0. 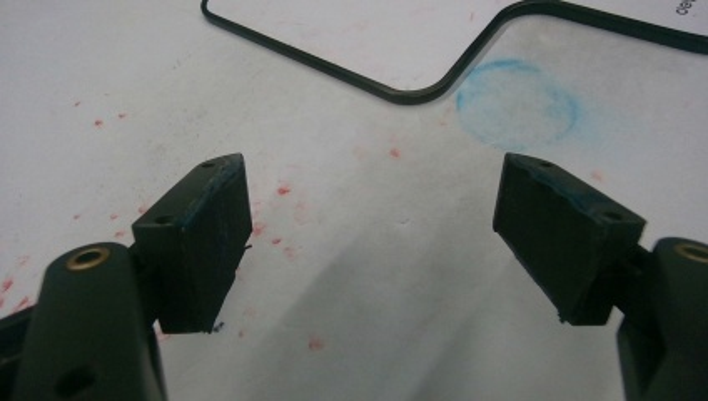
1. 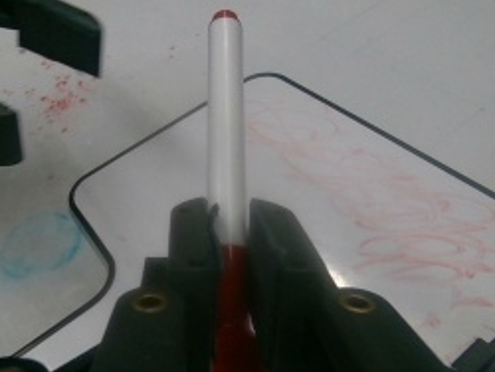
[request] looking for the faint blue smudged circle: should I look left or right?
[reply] left
